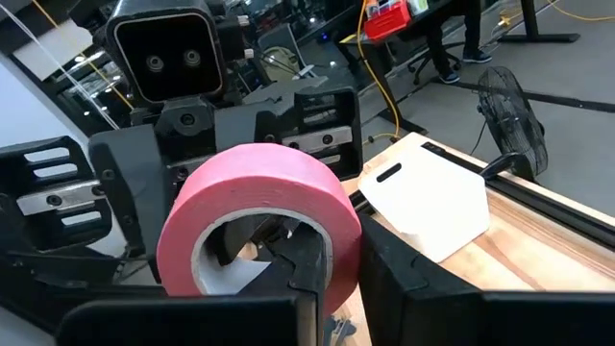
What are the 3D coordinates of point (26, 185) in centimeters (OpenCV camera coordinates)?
(-14.3, 0.7, 15.3)

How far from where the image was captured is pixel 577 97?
181.8 centimetres

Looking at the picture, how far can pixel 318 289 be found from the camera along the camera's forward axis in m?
0.069

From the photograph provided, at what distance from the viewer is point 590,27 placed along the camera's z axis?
2.318 m

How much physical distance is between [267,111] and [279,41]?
308.0 centimetres

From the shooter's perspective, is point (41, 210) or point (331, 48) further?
point (331, 48)

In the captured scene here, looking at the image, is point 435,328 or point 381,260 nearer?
point 435,328

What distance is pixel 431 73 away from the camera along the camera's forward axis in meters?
3.022

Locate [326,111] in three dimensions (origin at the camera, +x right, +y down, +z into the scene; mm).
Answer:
(7, -34, 173)

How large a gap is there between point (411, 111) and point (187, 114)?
2.702 metres

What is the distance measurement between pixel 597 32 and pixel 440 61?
3.466ft

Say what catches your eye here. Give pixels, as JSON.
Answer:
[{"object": "ring", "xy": [343, 226]}]

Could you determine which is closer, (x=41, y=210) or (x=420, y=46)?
(x=41, y=210)

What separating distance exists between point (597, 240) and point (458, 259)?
15.7cm

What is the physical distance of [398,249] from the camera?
7.7 cm

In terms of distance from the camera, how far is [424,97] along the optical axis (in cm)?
273.9

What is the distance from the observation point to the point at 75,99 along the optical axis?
3022mm

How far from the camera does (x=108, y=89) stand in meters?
3.031
